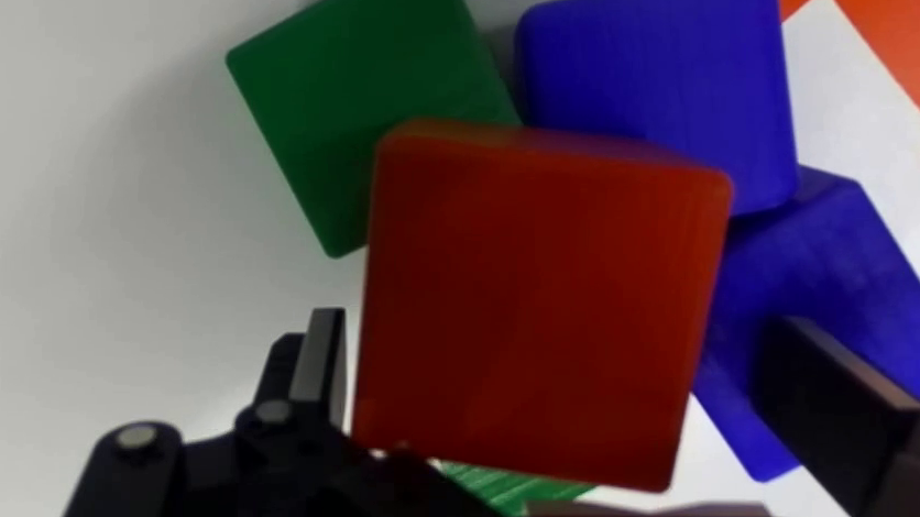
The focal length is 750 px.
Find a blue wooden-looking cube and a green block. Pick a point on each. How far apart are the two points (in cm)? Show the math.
Blue wooden-looking cube: pixel (648, 54), depth ~ 14.6 cm
Green block: pixel (374, 62), depth ~ 15.2 cm
Gap across the image ~ 5.3 cm
Depth gap = 15.2 - 14.6 = 0.6 cm
Total distance = sqrt(gap across the image**2 + depth gap**2) = sqrt(5.3**2 + 0.6**2) = 5.3 cm
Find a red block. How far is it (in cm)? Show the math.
Pixel: (546, 238)
Edges: (366, 276), (704, 324)
Span in pixels = sqrt((704 - 366)**2 + (324 - 276)**2) = 341 px
Physical span ~ 4.9 cm
Distance = focal length * physical span / span in pixels = 750 * 4.9 / 341 = 10.8 cm
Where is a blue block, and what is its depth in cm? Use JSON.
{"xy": [814, 265], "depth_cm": 15.0}
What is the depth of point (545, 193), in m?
0.105
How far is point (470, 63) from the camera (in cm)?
15.0
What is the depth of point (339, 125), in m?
0.156
